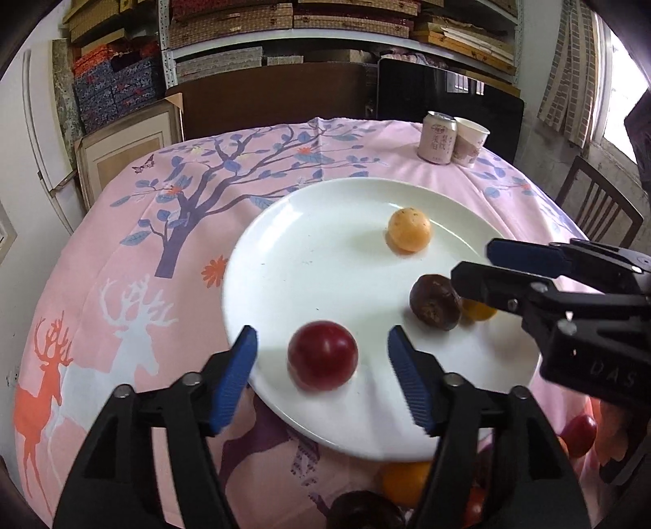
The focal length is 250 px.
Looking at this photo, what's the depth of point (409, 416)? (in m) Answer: About 0.128 m.
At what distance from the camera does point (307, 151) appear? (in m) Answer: The depth is 0.395 m.
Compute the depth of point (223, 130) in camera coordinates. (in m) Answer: Somewhere near 0.920 m.
